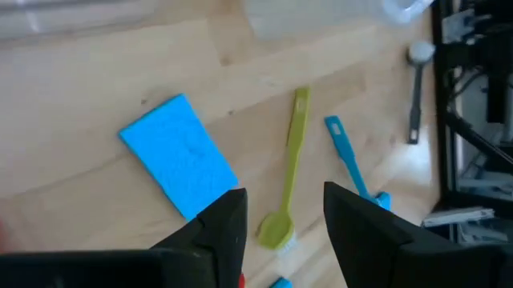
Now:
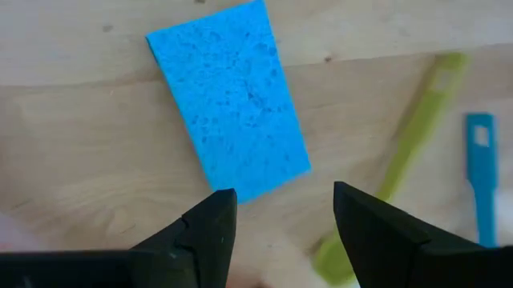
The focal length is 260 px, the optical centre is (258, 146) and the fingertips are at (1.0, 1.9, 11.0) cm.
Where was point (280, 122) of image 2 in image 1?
[211, 159]
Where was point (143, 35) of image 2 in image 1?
[117, 133]
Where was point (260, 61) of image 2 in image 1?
[190, 128]
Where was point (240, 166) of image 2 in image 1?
[192, 193]
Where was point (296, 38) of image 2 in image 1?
[208, 105]
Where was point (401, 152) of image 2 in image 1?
[292, 152]
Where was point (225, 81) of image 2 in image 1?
[172, 144]
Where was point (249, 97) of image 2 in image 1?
[189, 149]
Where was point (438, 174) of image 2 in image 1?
[320, 159]
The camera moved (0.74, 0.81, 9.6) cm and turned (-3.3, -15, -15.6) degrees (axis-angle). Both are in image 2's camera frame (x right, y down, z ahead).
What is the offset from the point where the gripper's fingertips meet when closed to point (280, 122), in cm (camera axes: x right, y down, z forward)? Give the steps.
Same point in image 1: (211, 159)
Lens distortion: small
Without the rotation = (211, 159) rotated by (3.3, 15, 15.6) degrees = (279, 140)
Disparity in y = 140 - 122 = 18 px
Pixels from centre = 140 - 146 = -6 px
Depth = (focal length * move down - pixels from centre * move ahead) / disparity = (260 * 0.81 - (-6) * 9.6) / 18 = (210.6 - (-57.6)) / 18 = 268.2 / 18 = 14.9 cm
Right of the camera = (x - centre x) * depth / focal length = (280 - 258) * 14.9 / 260 = 1.3 cm
Down from the camera = (y - centre y) * depth / focal length = (122 - 146) * 14.9 / 260 = -1.4 cm
Offset = (right, down, depth) - fingertips = (1.3, -1.4, 14.9) - (1.0, 1.9, 11.0) = (0.3, -3.3, 3.9) cm
If I closed now, would that point be between the fingertips? no
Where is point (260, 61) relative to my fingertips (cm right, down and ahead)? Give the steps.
Same point in image 1: (190, 128)
Lens distortion: small
Without the rotation = (190, 128) rotated by (3.3, 15, 15.6) degrees = (268, 106)
Disparity in y = 106 - 61 = 45 px
Pixels from centre = 106 - 146 = -40 px
Depth = (focal length * move down - pixels from centre * move ahead) / disparity = (260 * 0.81 - (-40) * 9.6) / 45 = (210.6 - (-384)) / 45 = 594.6 / 45 = 13.2 cm
Right of the camera = (x - centre x) * depth / focal length = (260 - 258) * 13.2 / 260 = 0.1 cm
Down from the camera = (y - centre y) * depth / focal length = (61 - 146) * 13.2 / 260 = -4.3 cm
Offset = (right, down, depth) - fingertips = (0.1, -4.3, 13.2) - (1.0, 1.9, 11.0) = (-0.9, -6.2, 2.2) cm
If I closed now, would that point be between the fingertips? no
